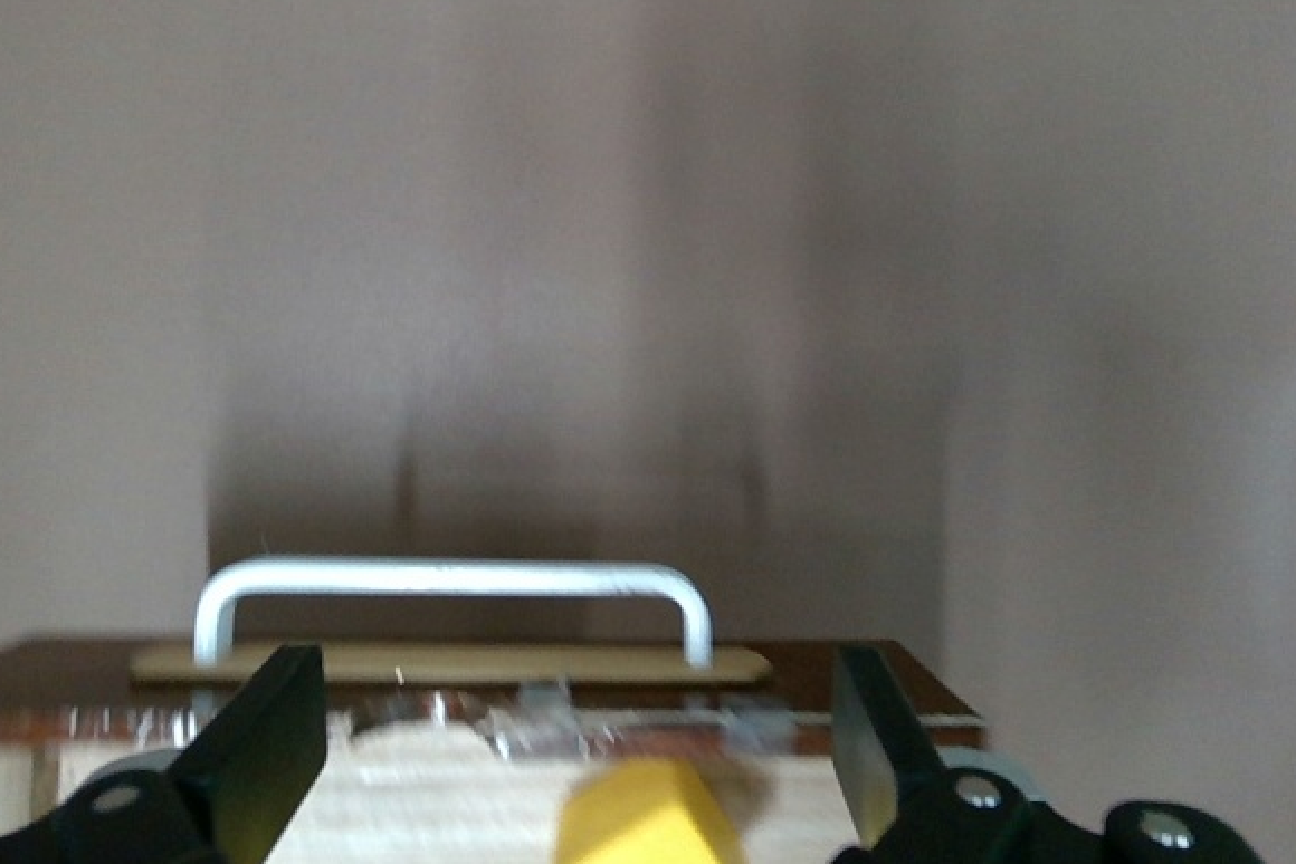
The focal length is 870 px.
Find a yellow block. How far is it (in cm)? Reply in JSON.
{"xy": [644, 813], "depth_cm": 28.1}
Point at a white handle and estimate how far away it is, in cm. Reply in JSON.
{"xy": [392, 577], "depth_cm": 30.9}
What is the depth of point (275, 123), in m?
0.409
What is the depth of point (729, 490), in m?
0.426
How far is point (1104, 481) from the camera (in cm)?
43.2
